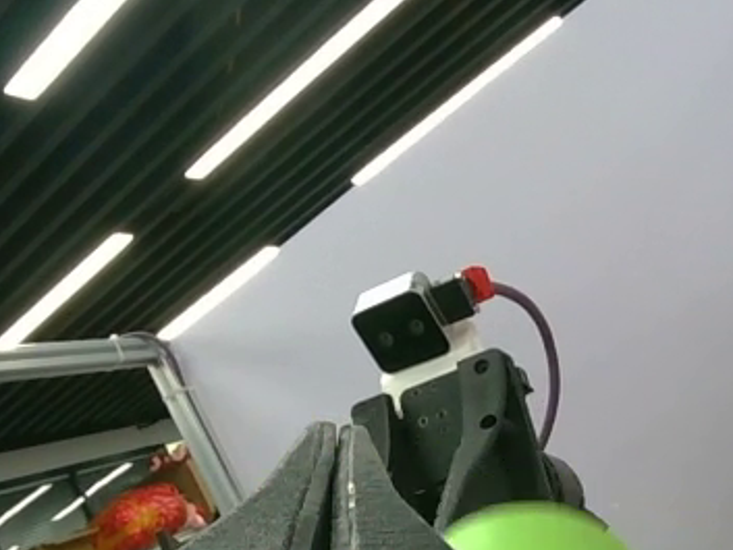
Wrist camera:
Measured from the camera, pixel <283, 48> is 2.65 metres away.
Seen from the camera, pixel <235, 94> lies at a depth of 2.72 metres.
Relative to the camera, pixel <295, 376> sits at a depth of 1.00 metres.
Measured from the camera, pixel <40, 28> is 2.03 metres away.
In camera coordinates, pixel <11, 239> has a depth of 2.75 metres.
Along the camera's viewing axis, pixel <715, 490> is 0.78 metres out.
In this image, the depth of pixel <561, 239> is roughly 0.85 metres.
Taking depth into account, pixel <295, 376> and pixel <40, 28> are 1.46 metres apart.
